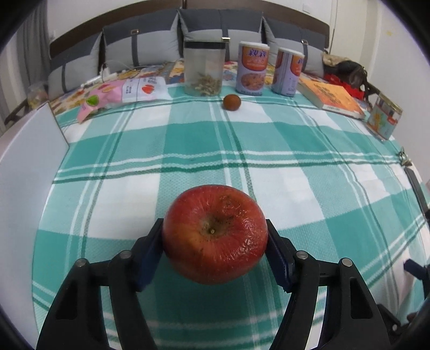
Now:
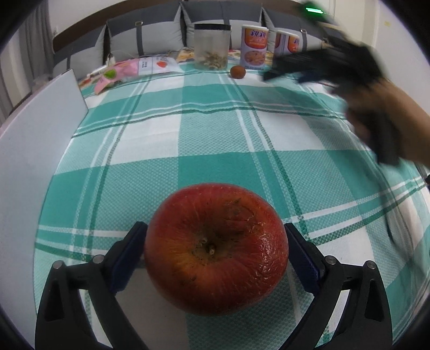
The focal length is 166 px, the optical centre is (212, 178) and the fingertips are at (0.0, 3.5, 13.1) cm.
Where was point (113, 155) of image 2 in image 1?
[89, 225]
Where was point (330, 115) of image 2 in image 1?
[334, 160]
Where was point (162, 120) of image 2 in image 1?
[139, 181]
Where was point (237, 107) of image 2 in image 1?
[226, 164]
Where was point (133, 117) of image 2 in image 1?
[110, 168]
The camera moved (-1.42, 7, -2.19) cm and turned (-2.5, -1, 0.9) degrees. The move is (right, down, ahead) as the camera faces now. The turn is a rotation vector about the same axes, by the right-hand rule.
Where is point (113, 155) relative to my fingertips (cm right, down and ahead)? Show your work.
In image 1: (89, 225)
Lens distortion: too large to triangulate
Estimated depth ~ 16.0 cm
Right of the camera ~ -11.1 cm
Down from the camera ~ -2.5 cm
Offset = (right, down, depth) - fingertips = (-11.1, -2.5, 16.0) - (0.0, 3.5, 13.1) = (-11.1, -6.0, 2.9) cm
Between the fingers? no
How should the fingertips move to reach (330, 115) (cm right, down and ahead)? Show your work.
In image 1: (334, 160)
Lens distortion: too large to triangulate
Estimated depth ~ 22.0 cm
Right of the camera ~ 20.4 cm
Down from the camera ~ -10.9 cm
Offset = (right, down, depth) - fingertips = (20.4, -10.9, 22.0) - (0.0, 3.5, 13.1) = (20.4, -14.4, 8.9) cm
Between the fingers? no
